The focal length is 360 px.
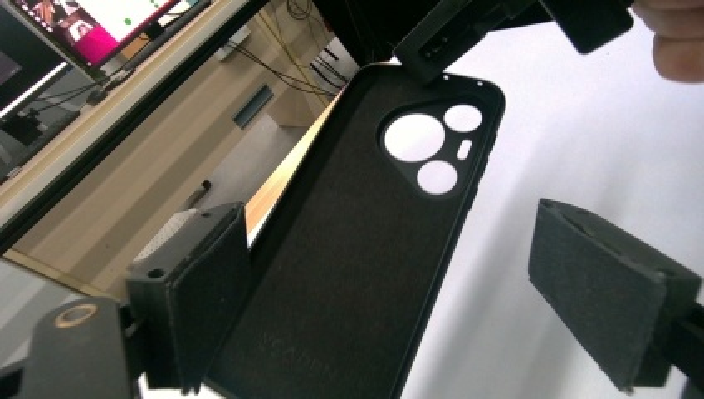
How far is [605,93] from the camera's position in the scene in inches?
11.60

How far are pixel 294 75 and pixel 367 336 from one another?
162.3 cm

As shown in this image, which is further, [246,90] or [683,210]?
[246,90]

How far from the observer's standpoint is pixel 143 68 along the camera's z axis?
4.017 feet

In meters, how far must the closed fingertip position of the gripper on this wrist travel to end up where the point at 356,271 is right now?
0.040

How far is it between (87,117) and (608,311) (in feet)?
4.869

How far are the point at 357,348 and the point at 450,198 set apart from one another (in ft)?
0.232

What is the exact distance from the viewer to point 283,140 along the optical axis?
2064 mm

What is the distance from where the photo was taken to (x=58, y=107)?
1649 mm

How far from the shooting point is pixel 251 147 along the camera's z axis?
7.331ft

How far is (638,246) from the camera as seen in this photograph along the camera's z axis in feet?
0.230

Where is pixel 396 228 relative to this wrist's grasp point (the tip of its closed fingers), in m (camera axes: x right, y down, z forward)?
(0.008, 0.005, 0.038)

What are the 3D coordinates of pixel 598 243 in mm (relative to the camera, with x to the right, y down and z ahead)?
(50, 9, 73)

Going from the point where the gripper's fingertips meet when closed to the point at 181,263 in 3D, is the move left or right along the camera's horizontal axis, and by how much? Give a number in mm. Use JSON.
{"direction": "left", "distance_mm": 42}

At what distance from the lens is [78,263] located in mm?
1214

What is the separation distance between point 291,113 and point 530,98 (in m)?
1.756

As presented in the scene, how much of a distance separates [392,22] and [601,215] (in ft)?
4.511

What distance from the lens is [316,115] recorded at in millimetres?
1846

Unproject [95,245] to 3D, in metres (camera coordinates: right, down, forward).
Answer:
(-0.893, 0.160, 1.239)

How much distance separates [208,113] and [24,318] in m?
0.888

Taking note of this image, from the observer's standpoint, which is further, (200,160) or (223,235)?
(200,160)

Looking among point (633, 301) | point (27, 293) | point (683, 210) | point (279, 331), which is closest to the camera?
point (633, 301)

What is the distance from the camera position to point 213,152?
4.785 feet

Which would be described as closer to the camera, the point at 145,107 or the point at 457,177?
the point at 457,177

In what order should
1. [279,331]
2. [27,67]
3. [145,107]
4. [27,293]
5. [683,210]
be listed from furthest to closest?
1. [27,67]
2. [27,293]
3. [145,107]
4. [683,210]
5. [279,331]

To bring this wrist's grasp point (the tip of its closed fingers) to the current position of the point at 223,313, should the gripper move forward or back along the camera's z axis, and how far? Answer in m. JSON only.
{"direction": "back", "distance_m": 0.029}

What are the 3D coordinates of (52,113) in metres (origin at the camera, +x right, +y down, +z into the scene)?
(-1.368, -0.387, 1.624)
